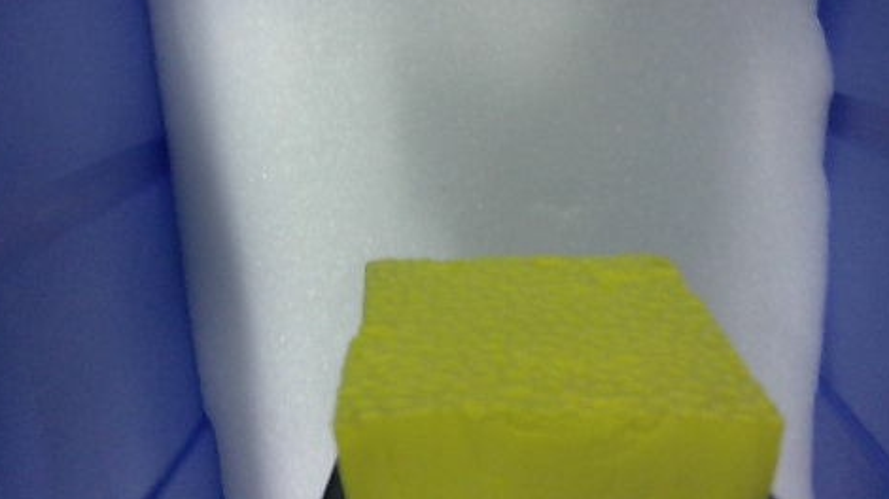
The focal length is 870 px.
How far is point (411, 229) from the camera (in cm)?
23.4
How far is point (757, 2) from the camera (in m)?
0.216
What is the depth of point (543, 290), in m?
0.146
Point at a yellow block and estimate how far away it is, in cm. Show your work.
Pixel: (557, 426)
Opposite edges: (337, 430), (782, 430)
Apparent size = 782 − 337 = 445 px
Actual size ≈ 5.8 cm
Depth = focal length × actual size ÷ apparent size = 870 × 5.8 ÷ 445 = 11.3 cm
